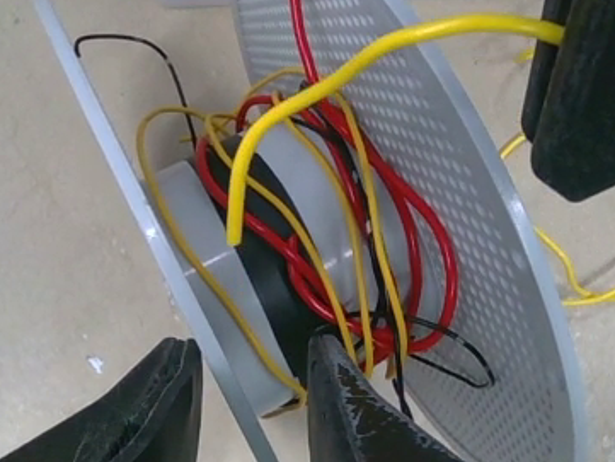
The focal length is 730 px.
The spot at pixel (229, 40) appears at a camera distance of 13.2 inches.
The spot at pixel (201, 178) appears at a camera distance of 7.7 inches.
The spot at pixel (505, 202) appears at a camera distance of 5.6 inches.
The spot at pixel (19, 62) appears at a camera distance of 12.6 inches.
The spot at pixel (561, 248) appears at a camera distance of 13.8 inches.
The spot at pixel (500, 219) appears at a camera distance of 5.8 inches.
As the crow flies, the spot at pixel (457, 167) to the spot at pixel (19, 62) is 9.4 inches.
